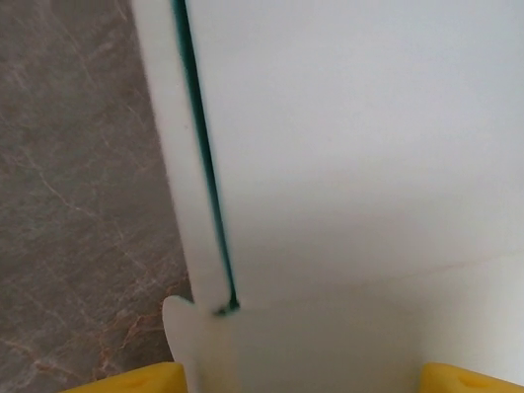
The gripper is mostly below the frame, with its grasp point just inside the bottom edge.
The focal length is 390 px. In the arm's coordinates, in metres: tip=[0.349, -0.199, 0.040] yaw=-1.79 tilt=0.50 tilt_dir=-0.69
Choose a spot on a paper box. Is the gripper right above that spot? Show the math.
Paper box: pixel (381, 148)
Where the gripper would land: (302, 381)
Error right in the picture ≈ 0.015 m
Error up in the picture ≈ 0.053 m
Picture right, in the arm's axes = (cos(yaw), sin(yaw)) = (cos(-1.79), sin(-1.79)) = (-0.217, -0.976)
Picture up, in the arm's axes = (-sin(yaw), cos(yaw)) = (0.976, -0.217)
Move = error right × picture right + error up × picture up = 0.015 × (-0.217, -0.976) + 0.053 × (0.976, -0.217) = (0.048, -0.026) m
New position = tip + move = (0.349, -0.199) + (0.048, -0.026) = (0.397, -0.225) m
Length of the move = √(0.048² + (-0.026)²) = 0.055 m
Lined up (within 0.02 m)? 0.055 ≥ 0.02, so no
